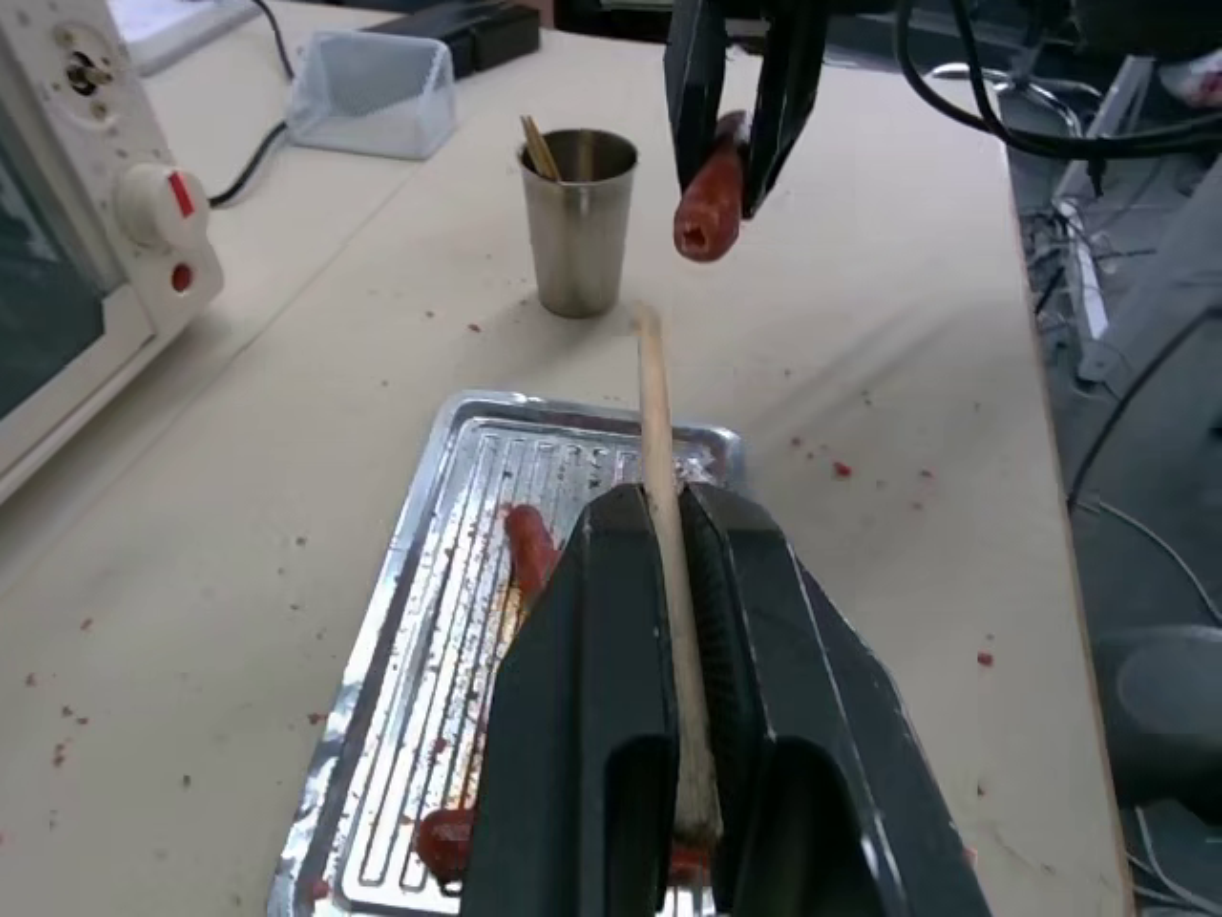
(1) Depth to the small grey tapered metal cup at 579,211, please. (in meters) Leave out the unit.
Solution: 0.359
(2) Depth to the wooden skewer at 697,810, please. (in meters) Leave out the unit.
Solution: 0.065
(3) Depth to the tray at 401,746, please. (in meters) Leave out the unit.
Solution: 0.237
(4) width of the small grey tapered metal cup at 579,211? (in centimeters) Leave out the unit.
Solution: 4.9
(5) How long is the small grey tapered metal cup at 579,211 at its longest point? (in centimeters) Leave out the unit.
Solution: 9.3
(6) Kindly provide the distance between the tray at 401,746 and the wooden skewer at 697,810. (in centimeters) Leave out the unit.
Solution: 19.6
